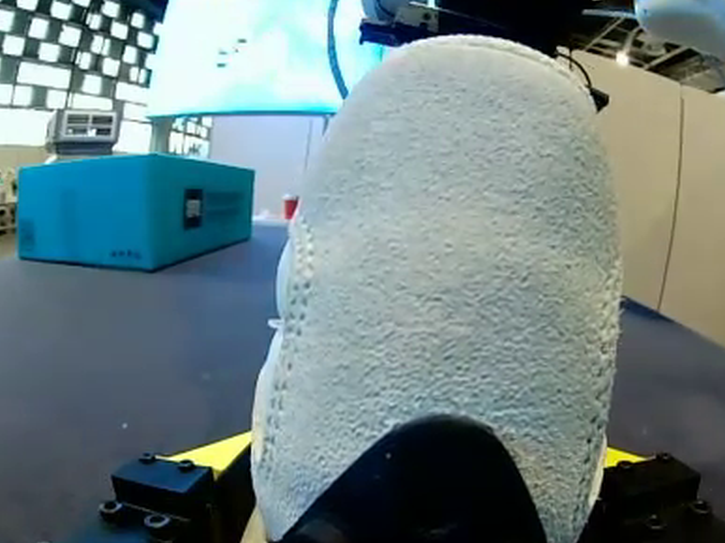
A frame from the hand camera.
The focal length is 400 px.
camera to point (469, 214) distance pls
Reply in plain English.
7.0 centimetres from the camera.

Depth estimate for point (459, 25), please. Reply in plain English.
16.6 centimetres, roughly.

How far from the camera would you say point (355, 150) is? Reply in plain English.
I'd say 7.8 centimetres.

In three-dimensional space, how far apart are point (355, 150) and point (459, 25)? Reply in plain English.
About 14.0 centimetres apart.

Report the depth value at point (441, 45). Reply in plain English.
Depth: 7.8 centimetres.

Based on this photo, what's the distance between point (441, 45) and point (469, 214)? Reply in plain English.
Roughly 4.1 centimetres.

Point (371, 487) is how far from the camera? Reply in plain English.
It's roughly 5.9 centimetres from the lens.

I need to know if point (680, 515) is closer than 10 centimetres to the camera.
yes

